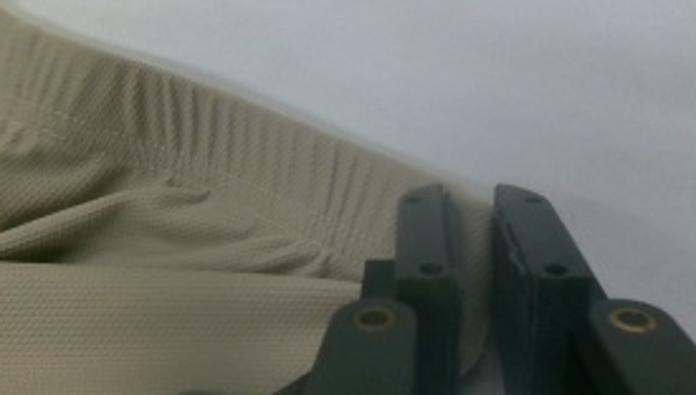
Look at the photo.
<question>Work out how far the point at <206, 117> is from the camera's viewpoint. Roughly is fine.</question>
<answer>15 cm from the camera.</answer>
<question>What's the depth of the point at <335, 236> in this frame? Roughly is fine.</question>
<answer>I'd say 11 cm.</answer>
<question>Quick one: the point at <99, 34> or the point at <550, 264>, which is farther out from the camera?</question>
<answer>Probably the point at <99, 34>.</answer>
